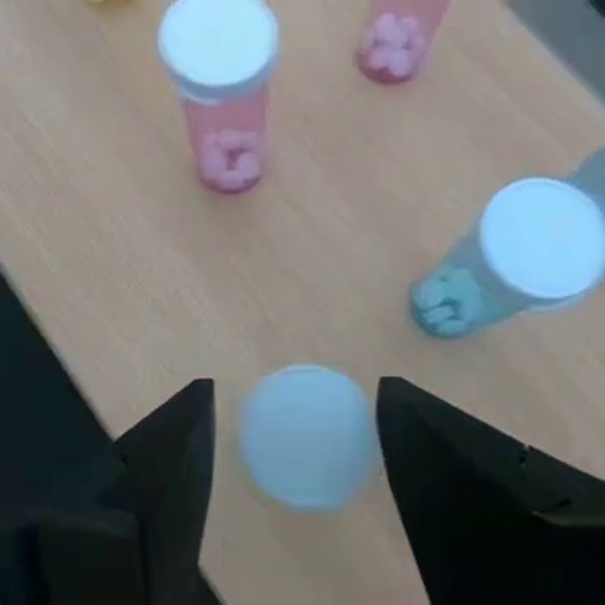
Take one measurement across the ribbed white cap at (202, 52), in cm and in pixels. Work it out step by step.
Real span ≈ 2.6 cm
Edges: (160, 52), (278, 52)
Span in the image = 278 − 160 = 118 px
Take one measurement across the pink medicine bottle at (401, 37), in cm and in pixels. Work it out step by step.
Real span ≈ 2.1 cm
Edges: (366, 27), (428, 45)
Span in the image = √((428 − 366)² + (45 − 27)²) = 65 px
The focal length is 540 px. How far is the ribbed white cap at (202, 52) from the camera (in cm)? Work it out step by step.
Depth = focal length × real span ÷ span in the image = 540 × 2.6 ÷ 118 = 11.9 cm
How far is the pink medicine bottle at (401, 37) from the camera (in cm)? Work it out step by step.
Depth = focal length × real span ÷ span in the image = 540 × 2.1 ÷ 65 = 17.4 cm
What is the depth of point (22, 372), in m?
0.171
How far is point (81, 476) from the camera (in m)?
0.066
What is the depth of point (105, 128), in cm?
18.4
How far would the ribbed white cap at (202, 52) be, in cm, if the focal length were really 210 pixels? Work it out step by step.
Depth = focal length × real span ÷ span in the image = 210 × 2.6 ÷ 118 = 4.6 cm
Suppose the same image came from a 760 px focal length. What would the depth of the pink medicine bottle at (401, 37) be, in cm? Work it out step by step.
Depth = focal length × real span ÷ span in the image = 760 × 2.1 ÷ 65 = 24.6 cm
